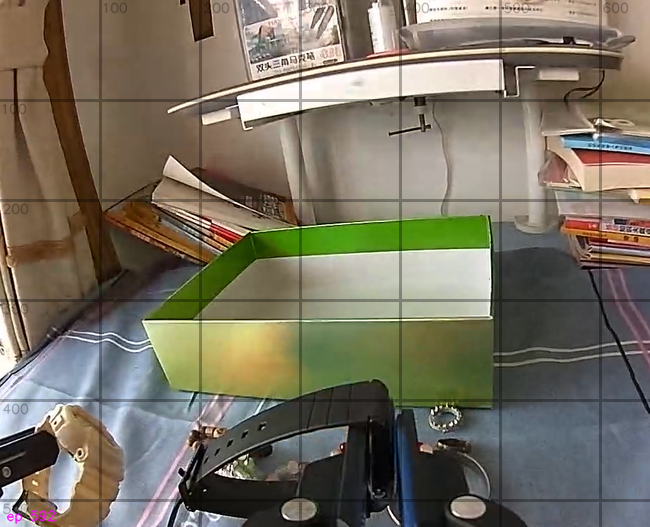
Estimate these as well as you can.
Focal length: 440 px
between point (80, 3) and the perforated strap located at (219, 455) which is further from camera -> point (80, 3)
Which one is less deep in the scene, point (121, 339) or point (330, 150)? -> point (121, 339)
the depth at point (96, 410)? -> ~35.3 cm
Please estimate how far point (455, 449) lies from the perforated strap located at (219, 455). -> ~16.4 cm
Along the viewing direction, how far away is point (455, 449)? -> ~23.4 cm
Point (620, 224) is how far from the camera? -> ~38.6 cm
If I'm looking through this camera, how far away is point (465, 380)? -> ~26.3 cm
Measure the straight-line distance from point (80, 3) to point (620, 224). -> ~84.4 cm
